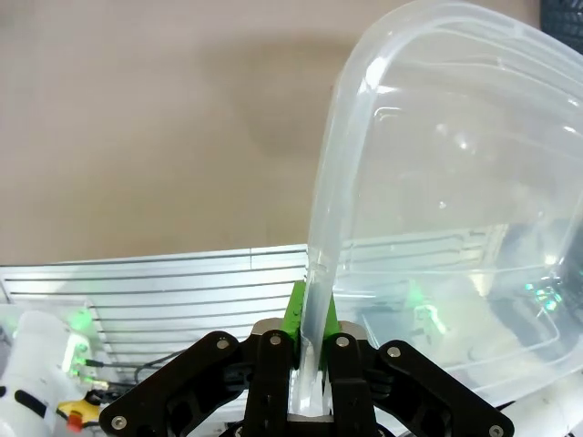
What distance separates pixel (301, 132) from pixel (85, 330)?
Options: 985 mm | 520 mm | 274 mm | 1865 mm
520 mm
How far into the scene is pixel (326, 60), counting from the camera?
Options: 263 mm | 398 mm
263 mm
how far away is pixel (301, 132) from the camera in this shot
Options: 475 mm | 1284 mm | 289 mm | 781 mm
289 mm
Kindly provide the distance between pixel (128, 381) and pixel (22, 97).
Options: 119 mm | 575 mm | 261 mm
575 mm
